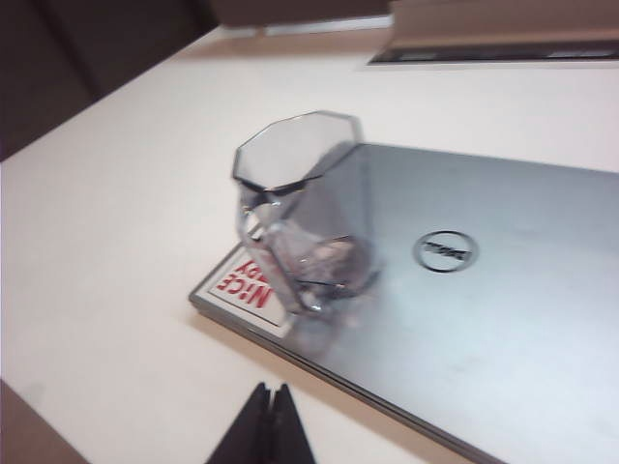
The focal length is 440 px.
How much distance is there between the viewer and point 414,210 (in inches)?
13.53

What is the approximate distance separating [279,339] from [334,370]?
0.045 metres

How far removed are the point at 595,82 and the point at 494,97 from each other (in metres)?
0.095

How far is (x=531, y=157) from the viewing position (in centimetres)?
38.5

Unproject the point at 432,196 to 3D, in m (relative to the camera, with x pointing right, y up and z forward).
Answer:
(0.094, 0.027, 0.350)

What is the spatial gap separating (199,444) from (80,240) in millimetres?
309

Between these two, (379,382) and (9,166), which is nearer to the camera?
(379,382)

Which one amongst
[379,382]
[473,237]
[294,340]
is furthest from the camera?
[473,237]

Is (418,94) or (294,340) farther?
(418,94)

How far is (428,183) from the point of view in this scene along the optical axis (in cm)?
36.4

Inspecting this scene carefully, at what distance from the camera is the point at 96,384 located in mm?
325

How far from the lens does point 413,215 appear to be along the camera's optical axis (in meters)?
0.339

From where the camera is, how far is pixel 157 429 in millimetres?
283

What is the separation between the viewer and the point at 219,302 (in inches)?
12.84

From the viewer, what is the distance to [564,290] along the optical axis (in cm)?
25.7

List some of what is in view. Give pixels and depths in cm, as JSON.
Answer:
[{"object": "white-and-red sticker", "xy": [248, 285], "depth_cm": 33.0}]

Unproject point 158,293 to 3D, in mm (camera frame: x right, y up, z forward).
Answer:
(-136, -54, 383)

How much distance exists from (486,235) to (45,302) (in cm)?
39.3
